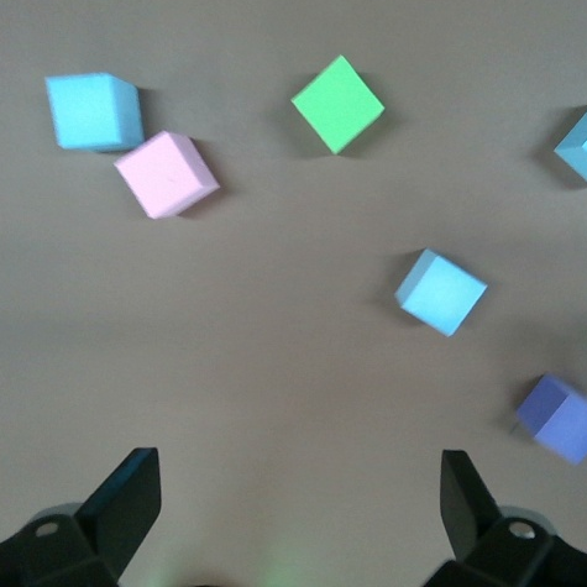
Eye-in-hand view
How far do you reckon the pink block at [166, 172] is from the green block at [339, 104], in cm?
17.5
the green block at [339, 104], width
Give it in cm.
6.0
distance camera the green block at [339, 104]
Give it in cm.
43.4
How far does the pink block at [166, 172] lie from the point of view of this shot, in cm?
45.3
Give me the depth of the purple block at [564, 420]. Give it in cm.
49.9
